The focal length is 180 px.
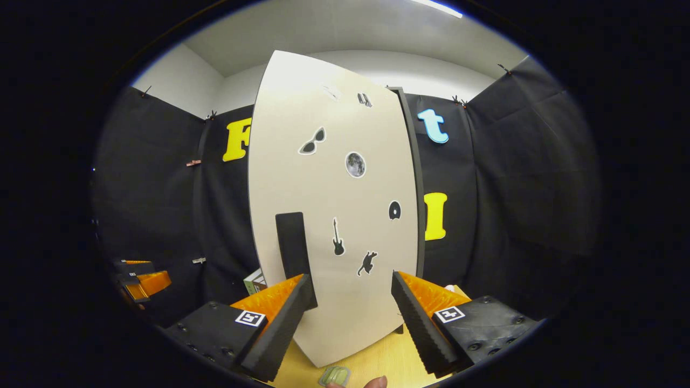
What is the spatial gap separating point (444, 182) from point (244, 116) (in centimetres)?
137.5

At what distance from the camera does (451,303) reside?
7.4 cm

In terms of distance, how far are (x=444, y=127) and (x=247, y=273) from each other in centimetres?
169.7

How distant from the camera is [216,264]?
0.825m

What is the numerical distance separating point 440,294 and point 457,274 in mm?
1224

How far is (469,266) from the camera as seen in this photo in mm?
904

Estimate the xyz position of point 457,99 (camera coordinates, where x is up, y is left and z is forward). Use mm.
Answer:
(882, -885, 935)

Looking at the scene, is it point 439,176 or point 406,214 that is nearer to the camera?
point 406,214

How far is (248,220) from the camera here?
0.903 meters

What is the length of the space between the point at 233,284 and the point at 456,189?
1.633 m

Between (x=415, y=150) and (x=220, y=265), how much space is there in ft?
4.161

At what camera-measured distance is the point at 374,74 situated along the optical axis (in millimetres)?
951

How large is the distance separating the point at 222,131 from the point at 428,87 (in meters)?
1.529

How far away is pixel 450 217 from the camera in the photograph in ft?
3.013

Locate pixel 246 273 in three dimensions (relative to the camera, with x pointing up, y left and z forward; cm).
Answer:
(-56.4, 65.2, 90.0)

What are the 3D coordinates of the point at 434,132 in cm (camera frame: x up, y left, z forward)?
(46.6, -55.8, 90.9)

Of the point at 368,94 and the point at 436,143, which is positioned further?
the point at 436,143

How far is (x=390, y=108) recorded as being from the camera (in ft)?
1.188

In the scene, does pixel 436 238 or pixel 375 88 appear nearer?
pixel 375 88

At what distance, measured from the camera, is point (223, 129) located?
0.857 meters

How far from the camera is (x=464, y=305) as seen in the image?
62 millimetres
